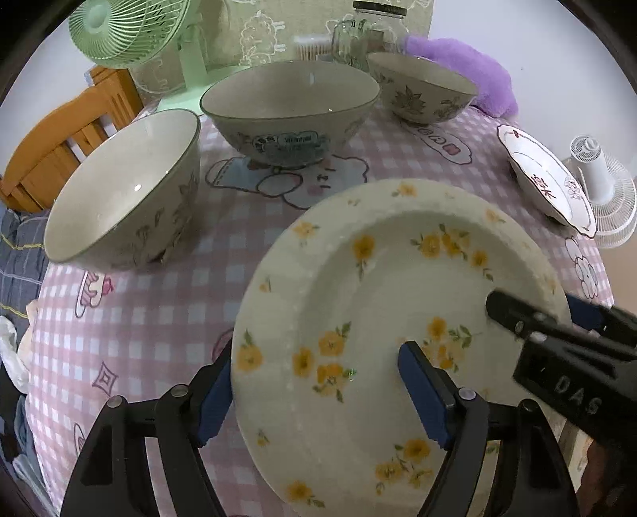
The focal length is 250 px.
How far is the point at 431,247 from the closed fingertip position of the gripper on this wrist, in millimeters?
84

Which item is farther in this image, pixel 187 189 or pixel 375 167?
pixel 375 167

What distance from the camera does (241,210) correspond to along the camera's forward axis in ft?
0.528

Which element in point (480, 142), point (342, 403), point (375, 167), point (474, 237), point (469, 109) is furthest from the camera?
point (469, 109)

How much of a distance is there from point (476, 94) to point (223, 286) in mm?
273

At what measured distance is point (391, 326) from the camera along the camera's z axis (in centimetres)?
12.4

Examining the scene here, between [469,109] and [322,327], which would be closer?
[322,327]

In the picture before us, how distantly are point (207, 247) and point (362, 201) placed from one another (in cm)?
10.2

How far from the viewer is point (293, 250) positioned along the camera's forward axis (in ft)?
0.367

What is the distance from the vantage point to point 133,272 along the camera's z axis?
0.140 metres

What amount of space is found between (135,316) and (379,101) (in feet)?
1.098

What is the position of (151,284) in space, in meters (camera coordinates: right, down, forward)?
(-0.115, 0.004, 0.137)

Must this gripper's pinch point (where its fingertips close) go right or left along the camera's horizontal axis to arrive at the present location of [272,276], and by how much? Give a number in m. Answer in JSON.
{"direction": "left", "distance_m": 0.021}

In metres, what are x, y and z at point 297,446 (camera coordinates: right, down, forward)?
(-0.009, 0.066, 0.080)

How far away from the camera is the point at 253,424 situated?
81 mm

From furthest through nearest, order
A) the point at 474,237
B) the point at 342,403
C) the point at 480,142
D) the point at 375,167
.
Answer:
the point at 480,142
the point at 375,167
the point at 474,237
the point at 342,403

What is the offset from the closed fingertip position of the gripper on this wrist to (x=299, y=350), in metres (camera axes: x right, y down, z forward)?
(-0.009, -0.005, -0.032)

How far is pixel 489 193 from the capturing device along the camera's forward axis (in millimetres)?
179

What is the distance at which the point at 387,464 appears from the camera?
9.3 cm

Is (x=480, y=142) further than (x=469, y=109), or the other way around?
(x=469, y=109)

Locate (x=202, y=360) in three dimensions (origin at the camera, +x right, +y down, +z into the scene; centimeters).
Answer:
(-6.6, 4.6, 12.0)

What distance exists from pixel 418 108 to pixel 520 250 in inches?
6.22

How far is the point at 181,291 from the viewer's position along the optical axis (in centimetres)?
13.6

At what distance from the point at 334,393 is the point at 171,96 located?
0.413 metres

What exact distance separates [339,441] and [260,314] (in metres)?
0.069

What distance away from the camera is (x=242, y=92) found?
0.148 metres

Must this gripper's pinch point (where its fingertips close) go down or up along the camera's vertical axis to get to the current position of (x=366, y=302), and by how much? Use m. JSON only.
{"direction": "up", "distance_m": 0.022}
